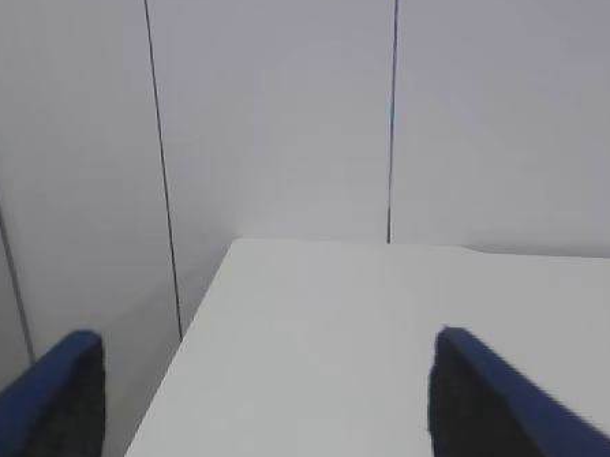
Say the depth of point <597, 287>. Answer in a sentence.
It's about 1062 millimetres away.
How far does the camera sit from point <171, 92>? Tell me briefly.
Estimated at 1106 millimetres.
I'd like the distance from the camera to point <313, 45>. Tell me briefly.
Estimated at 1050 millimetres.
